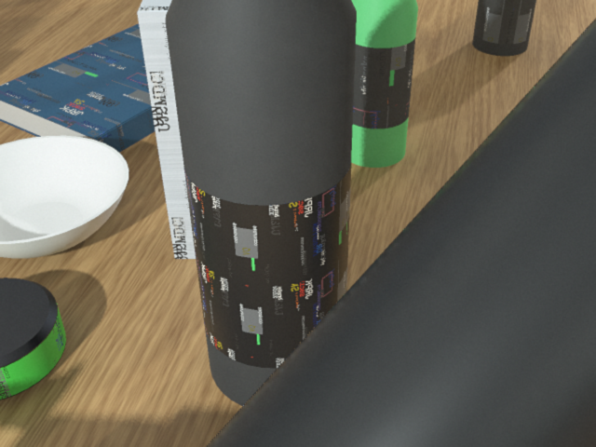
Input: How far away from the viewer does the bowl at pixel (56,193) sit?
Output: About 61.8 centimeters from the camera.
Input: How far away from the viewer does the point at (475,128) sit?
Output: 70.9 centimeters.
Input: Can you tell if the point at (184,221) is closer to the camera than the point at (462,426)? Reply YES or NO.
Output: NO.
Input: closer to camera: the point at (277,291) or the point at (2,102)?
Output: Closer: the point at (277,291)
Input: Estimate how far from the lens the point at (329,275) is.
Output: The camera is 38.9 centimeters from the point at (329,275).
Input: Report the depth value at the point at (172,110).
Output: Estimated at 47.6 centimeters.
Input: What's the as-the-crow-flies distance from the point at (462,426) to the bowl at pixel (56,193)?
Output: It's about 54.7 centimeters.
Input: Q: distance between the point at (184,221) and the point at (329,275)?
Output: I get 17.7 centimeters.
